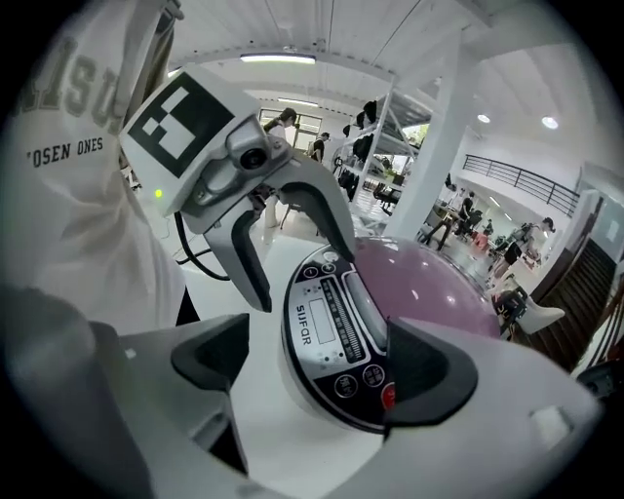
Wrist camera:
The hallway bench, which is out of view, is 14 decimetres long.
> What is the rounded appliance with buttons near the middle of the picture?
It looks like a rice cooker with a control panel.
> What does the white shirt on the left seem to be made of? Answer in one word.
Fabric
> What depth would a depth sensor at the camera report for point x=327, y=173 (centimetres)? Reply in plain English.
Its depth is about 12.6 centimetres.
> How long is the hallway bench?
The hallway bench is 14 decimetres long.
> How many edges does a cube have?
A cube has 12 edges.
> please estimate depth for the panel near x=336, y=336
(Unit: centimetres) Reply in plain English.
Approximately 10.3 centimetres.
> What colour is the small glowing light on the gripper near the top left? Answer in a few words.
Yellowish green
